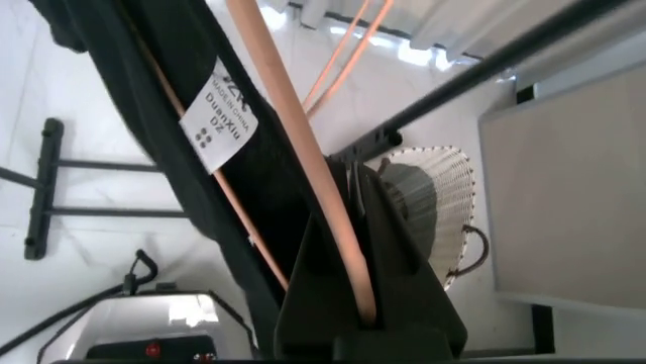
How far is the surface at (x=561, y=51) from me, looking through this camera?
54.7 inches
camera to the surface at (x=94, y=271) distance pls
37.3 inches
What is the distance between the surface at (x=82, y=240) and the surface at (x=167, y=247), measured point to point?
9.1 inches
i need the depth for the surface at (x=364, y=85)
52.9 inches
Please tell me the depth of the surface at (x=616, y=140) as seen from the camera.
41.3 inches
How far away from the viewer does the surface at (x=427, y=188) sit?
41.0 inches
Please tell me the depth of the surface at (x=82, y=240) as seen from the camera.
37.4 inches
